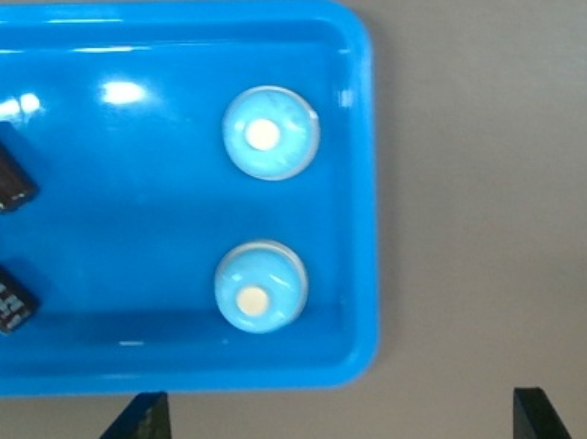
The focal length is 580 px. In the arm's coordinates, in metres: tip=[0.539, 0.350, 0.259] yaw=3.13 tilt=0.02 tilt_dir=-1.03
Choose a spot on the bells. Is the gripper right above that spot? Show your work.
Bells: at (273, 133)
Spot straight below the gripper: (364, 243)
Gap right in the image ≈ -0.056 m
Gap up in the image ≈ 0.075 m
Image right, in the arm's axes = (cos(yaw), sin(yaw)) = (cos(3.13), sin(3.13)) = (-1.000, 0.012)
Image up, in the arm's axes = (-sin(yaw), cos(yaw)) = (-0.012, -1.000)
Move = gap right × image right + gap up × image up = -0.056 × (-1.000, 0.012) + 0.075 × (-0.012, -1.000) = (0.055, -0.076) m
Target = tip + move = (0.539, 0.350) + (0.055, -0.076) = (0.594, 0.274) m
Length of the move = √(0.055² + (-0.076)²) = 0.094 m
Lined up (within 0.02 m)? 0.094 ≥ 0.02, so no
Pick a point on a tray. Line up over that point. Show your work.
Tray: at (364, 203)
Spot straight below the gripper: (364, 243)
Gap right in the image ≈ 0.001 m
Gap up in the image ≈ 0.027 m
Image right, in the arm's axes = (cos(yaw), sin(yaw)) = (cos(3.13), sin(3.13)) = (-1.000, 0.012)
Image up, in the arm's axes = (-sin(yaw), cos(yaw)) = (-0.012, -1.000)
Move = gap right × image right + gap up × image up = 0.001 × (-1.000, 0.012) + 0.027 × (-0.012, -1.000) = (-0.001, -0.027) m
Target = tip + move = (0.539, 0.350) + (-0.001, -0.027) = (0.538, 0.323) m
Length of the move = √((-0.001)² + (-0.027)²) = 0.027 m
Lined up to begin with (within 0.02 m)? 0.027 ≥ 0.02, so no
